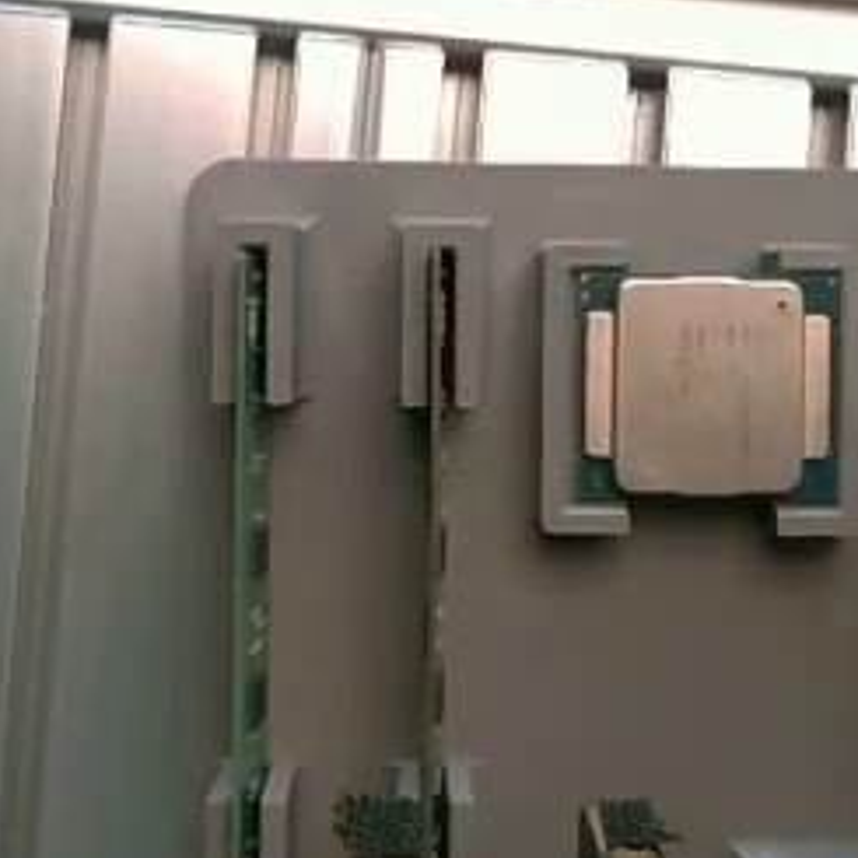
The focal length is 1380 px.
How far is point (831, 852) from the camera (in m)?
0.286
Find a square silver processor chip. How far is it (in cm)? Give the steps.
Position in the image: (709, 351)
Edge pixels: (709, 278), (709, 495)
Apparent size = 495 − 278 = 217 px
Real size ≈ 4.3 cm
Depth = focal length × real size ÷ apparent size = 1380 × 4.3 ÷ 217 = 27.3 cm
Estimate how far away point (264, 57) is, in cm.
29.8
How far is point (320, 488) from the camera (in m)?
0.285
